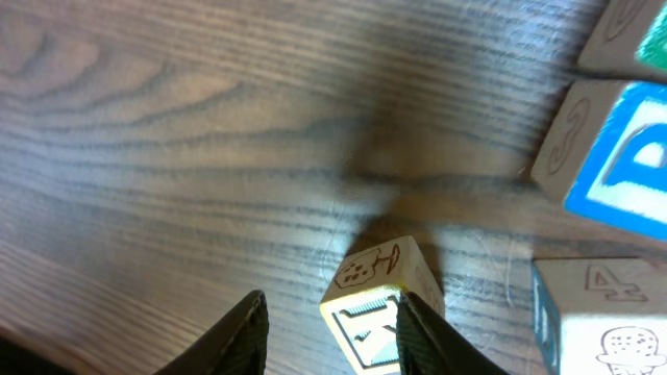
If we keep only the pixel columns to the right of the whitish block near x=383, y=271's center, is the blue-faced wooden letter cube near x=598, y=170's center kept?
Yes.
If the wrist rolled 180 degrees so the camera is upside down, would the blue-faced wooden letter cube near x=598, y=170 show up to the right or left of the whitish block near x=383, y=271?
Left.
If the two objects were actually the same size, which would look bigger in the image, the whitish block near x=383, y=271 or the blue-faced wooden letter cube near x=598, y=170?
The blue-faced wooden letter cube.
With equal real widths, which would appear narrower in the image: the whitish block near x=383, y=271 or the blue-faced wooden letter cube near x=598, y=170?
The whitish block.
